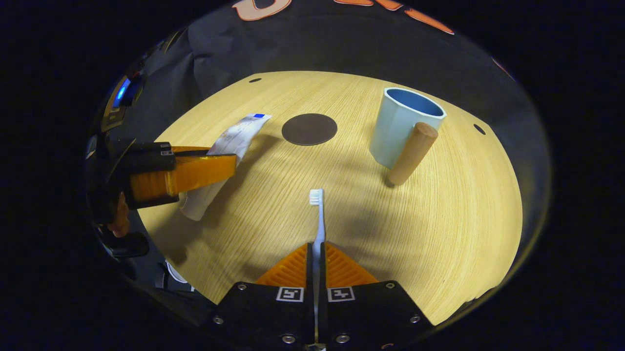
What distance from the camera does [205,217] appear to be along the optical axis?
16.6cm

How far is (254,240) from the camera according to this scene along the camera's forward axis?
0.492 feet

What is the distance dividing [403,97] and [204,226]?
321mm

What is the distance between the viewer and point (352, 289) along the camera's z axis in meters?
0.061

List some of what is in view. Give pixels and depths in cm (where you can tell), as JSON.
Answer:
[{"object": "tube", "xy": [229, 146]}, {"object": "cup", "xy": [398, 129]}, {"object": "white toothbrush", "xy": [322, 229], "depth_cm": 14.9}, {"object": "coaster", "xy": [309, 129], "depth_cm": 24.4}]

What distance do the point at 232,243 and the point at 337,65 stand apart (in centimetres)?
67.7

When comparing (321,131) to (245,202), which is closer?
(245,202)

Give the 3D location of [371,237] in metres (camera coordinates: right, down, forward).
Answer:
(0.060, 0.067, 0.145)

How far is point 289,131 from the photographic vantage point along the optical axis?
0.244 meters

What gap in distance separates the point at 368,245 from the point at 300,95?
0.375m

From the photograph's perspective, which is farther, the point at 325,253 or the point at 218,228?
the point at 218,228

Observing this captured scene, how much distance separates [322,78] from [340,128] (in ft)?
1.075

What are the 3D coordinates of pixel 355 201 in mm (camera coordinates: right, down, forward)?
(45, 27, 168)

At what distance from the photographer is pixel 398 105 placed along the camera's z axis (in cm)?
11.7

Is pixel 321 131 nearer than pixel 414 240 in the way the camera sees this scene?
No

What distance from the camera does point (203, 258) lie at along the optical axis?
134 millimetres

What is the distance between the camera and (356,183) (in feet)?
0.593

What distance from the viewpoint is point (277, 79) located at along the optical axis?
1.469ft
